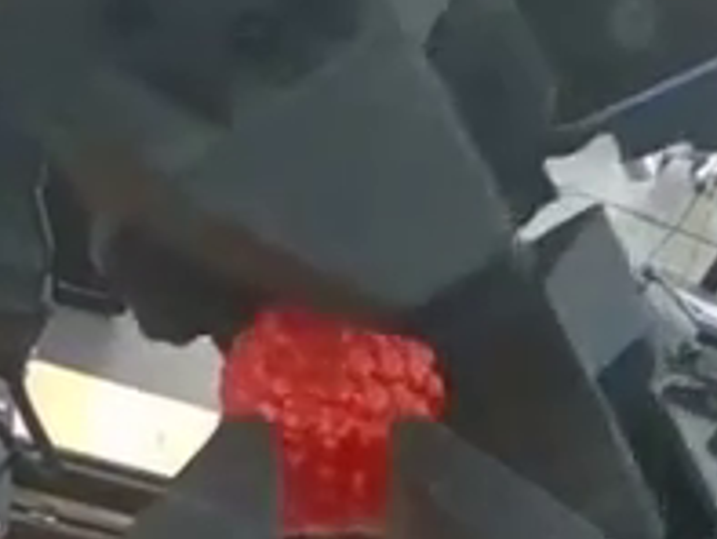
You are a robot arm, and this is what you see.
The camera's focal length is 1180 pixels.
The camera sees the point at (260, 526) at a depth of 8.2 cm.
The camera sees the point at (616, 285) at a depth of 17.9 cm.
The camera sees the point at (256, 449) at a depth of 9.7 cm.
